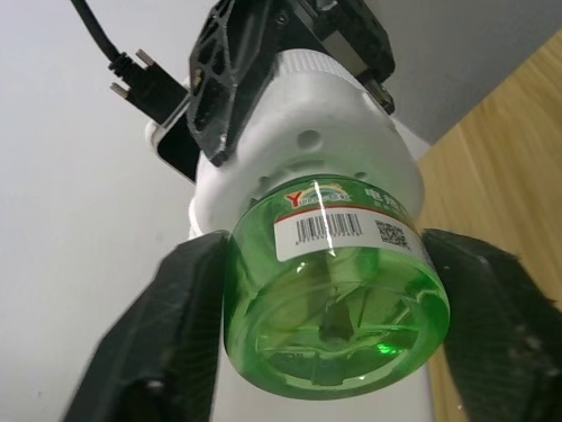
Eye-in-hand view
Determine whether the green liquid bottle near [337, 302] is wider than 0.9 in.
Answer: Yes.
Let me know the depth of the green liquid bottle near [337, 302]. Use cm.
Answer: 7.8
